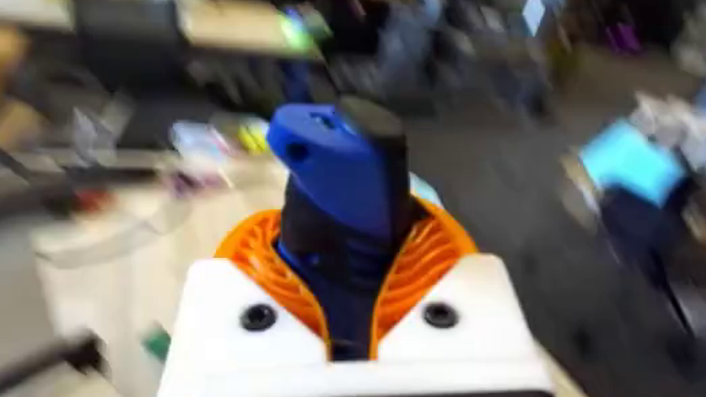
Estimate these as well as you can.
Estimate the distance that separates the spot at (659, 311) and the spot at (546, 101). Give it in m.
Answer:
2.43
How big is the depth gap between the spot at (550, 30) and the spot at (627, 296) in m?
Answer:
1.86
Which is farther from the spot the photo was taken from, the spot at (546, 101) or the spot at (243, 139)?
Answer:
spot at (546, 101)
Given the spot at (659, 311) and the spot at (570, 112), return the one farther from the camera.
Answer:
spot at (570, 112)
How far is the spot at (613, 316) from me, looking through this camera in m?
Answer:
2.18
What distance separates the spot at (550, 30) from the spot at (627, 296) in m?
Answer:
2.68
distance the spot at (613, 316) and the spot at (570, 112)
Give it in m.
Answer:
2.69
